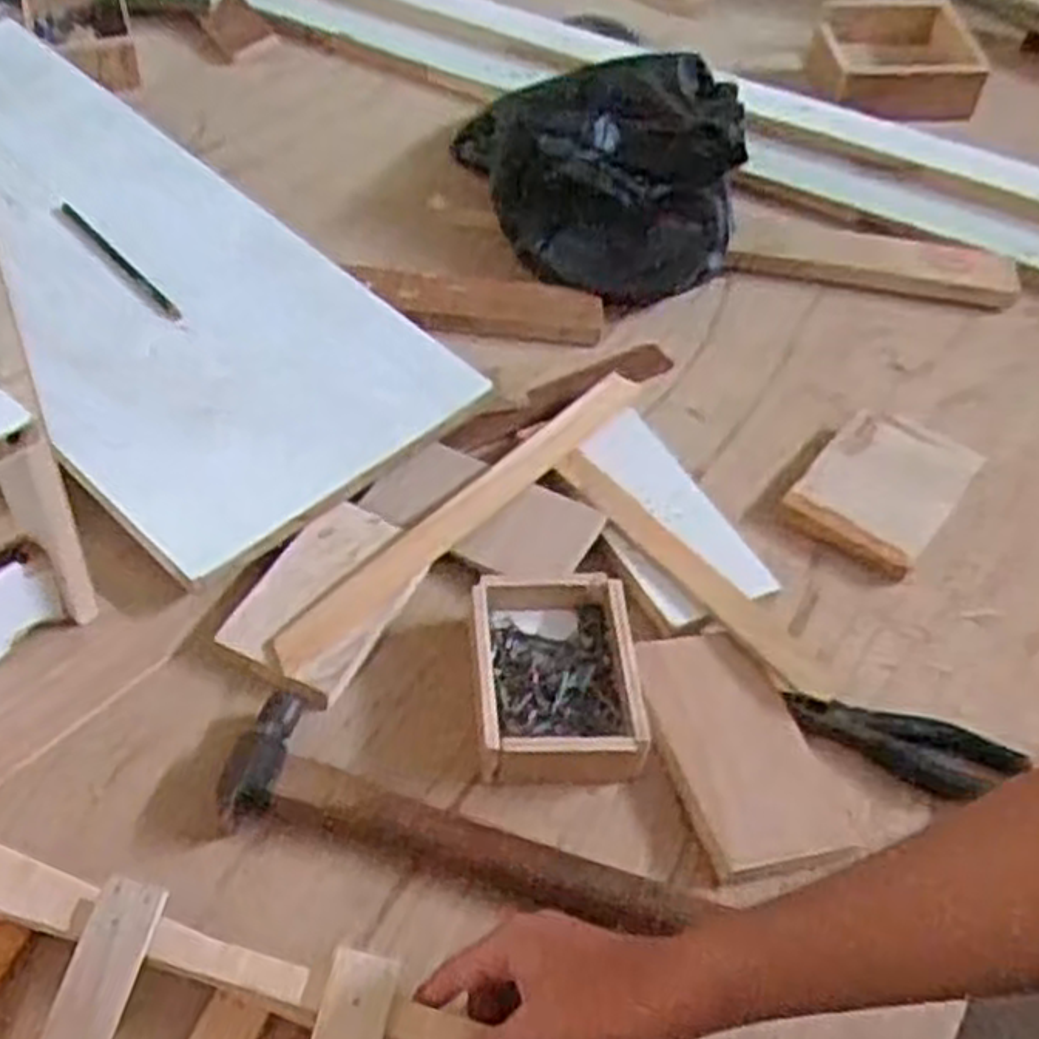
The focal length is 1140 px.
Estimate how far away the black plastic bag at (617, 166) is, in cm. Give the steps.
Edges: (450, 151), (747, 151)
Real size ≈ 26.0 cm
Size in the image = 747 − 450 = 297 px
Distance = focal length × real size ÷ size in the image = 1140 × 26.0 ÷ 297 = 99.8 cm
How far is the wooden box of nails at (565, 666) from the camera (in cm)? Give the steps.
Edges: (574, 575), (573, 784)
Real size ≈ 12.9 cm
Size in the image = √((574 − 573)² + (784 − 575)²) = 209 px
Distance = focal length × real size ÷ size in the image = 1140 × 12.9 ÷ 209 = 70.4 cm
